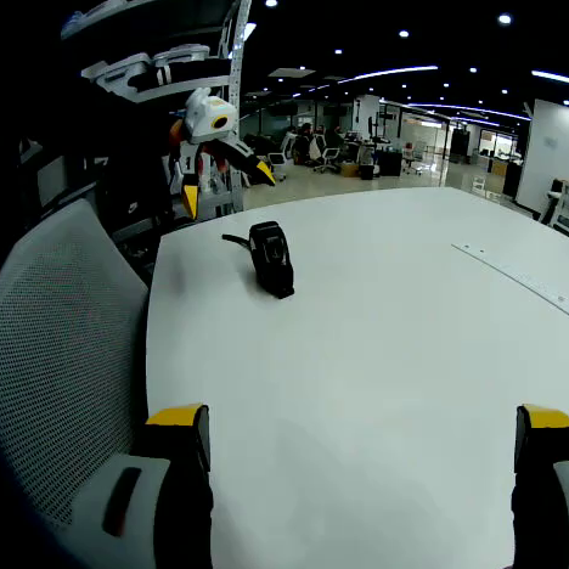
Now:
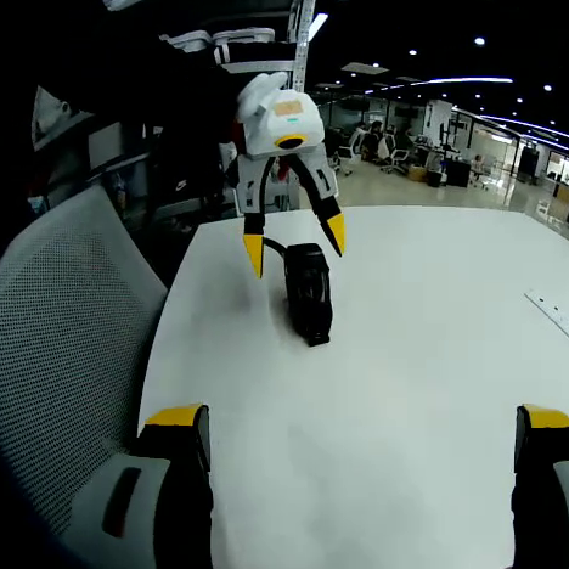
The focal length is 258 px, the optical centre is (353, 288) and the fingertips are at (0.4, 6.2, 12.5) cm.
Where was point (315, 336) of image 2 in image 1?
[282, 291]
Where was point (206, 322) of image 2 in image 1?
[188, 315]
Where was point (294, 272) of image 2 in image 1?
[260, 244]
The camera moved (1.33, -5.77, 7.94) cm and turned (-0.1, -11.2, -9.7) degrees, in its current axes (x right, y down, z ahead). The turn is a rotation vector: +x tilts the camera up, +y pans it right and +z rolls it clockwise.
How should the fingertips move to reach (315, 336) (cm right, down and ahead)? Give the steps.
Same point in image 1: (282, 291)
Lens distortion: small
Corrected for the turn = (282, 291) rotated by (0.1, 11.2, 9.7) degrees = (334, 283)
Disparity in y = 283 − 336 = -53 px
Pixels from centre = 283 − 288 = -5 px
Depth = (focal length × move down − pixels from centre × move ahead) ÷ disparity = (258 × (-5.77) − (-5) × 7.94) ÷ (-53) = (-1488.66 − (-39.7)) ÷ (-53) = -1448.96 ÷ (-53) = 27.3 cm
Right of the camera = (x − centre x) × depth ÷ focal length = (315 − 353) × 27.3 ÷ 258 = -4.0 cm
Down from the camera = (y − centre y) × depth ÷ focal length = (336 − 288) × 27.3 ÷ 258 = 5.1 cm
Offset = (right, down, depth) − fingertips = (-4.0, 5.1, 27.3) − (0.4, 6.2, 12.5) = (-4.4, -1.1, 14.8) cm
Would the fingertips close on that exact spot? no
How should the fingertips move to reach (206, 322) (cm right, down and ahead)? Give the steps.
Same point in image 1: (188, 315)
Lens distortion: too large to triangulate
Estimated depth ≈ 28.6 cm
Right of the camera ≈ -18.6 cm
Down from the camera ≈ 4.3 cm
Offset = (right, down, depth) − fingertips = (-18.6, 4.3, 28.6) − (0.4, 6.2, 12.5) = (-19.0, -1.9, 16.1) cm
Would the fingertips close on that exact spot? no
